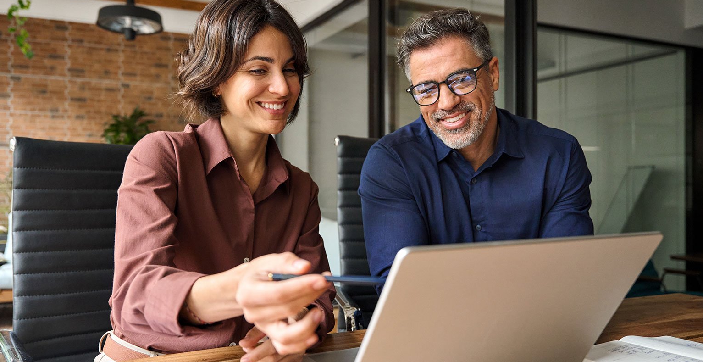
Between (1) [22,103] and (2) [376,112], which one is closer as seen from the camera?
(2) [376,112]

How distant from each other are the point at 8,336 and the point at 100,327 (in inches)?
10.0

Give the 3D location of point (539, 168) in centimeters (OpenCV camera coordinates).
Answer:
(49, -3, 149)

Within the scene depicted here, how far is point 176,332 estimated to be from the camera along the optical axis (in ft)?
2.63

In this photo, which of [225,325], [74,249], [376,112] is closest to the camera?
[225,325]

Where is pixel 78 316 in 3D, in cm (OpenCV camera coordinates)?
(-72, 36, 145)

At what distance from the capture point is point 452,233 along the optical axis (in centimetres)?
148

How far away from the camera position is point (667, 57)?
251cm

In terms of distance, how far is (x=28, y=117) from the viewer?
6101 mm

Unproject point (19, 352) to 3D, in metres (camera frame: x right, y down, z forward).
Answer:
(-0.71, 0.36, 1.17)

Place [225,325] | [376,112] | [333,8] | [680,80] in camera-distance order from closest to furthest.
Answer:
[225,325] → [680,80] → [376,112] → [333,8]

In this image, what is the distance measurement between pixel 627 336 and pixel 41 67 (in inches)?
261

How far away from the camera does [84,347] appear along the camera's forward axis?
1.46 m

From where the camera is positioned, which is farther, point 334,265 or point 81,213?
point 334,265

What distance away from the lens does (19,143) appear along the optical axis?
140 cm

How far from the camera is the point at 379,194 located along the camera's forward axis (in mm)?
1458

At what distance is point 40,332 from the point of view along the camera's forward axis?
1.39 m

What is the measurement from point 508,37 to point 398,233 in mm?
1773

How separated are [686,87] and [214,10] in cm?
214

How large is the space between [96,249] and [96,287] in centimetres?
10

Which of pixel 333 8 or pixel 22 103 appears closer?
pixel 333 8

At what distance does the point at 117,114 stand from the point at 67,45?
0.93 metres

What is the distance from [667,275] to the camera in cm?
261
